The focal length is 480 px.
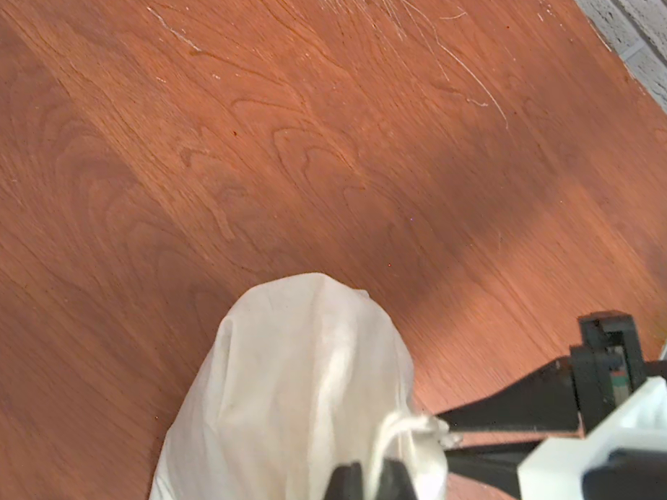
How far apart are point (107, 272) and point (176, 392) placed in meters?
0.09

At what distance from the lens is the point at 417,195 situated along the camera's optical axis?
1.442 feet

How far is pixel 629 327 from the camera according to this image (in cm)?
21.2

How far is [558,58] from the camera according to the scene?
0.56m

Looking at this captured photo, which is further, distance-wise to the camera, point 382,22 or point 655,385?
point 382,22

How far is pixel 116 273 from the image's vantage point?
346 millimetres

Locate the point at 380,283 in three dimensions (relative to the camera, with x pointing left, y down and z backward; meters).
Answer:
(-0.041, 0.025, -0.406)

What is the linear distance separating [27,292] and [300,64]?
0.877ft

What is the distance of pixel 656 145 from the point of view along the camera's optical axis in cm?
57.5

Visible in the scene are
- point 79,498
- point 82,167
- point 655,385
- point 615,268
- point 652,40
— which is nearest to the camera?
point 655,385

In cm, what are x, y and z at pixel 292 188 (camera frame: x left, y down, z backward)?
(3.2, -4.9, -40.3)

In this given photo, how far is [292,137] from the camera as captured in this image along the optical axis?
16.32 inches

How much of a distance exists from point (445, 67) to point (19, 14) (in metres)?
0.37

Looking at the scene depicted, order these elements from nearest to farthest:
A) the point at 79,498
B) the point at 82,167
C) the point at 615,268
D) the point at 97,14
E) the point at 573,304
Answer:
the point at 79,498, the point at 82,167, the point at 97,14, the point at 573,304, the point at 615,268

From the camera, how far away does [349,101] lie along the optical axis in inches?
17.41

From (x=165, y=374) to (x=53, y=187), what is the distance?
0.14 m

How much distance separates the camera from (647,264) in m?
0.52

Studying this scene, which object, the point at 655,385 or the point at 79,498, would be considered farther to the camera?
the point at 79,498

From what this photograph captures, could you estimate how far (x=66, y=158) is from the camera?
1.164 feet

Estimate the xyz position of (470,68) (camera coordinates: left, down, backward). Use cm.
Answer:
(-15.0, -18.5, -50.4)

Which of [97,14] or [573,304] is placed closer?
[97,14]

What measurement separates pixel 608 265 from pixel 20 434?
1.690ft

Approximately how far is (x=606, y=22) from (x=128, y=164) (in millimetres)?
648
